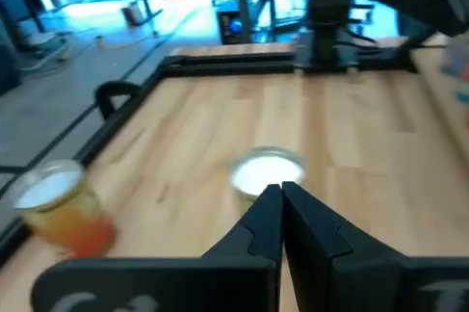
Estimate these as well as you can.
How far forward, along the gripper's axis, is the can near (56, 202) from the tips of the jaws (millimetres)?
151mm
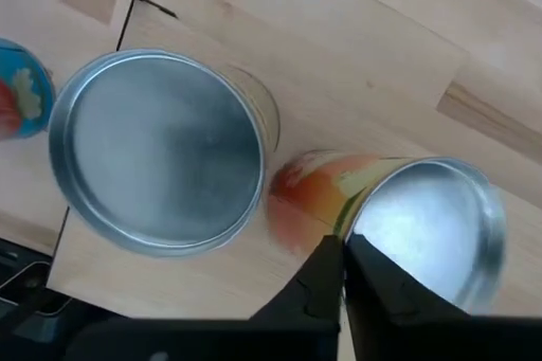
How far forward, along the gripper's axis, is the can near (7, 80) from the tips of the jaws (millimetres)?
117mm
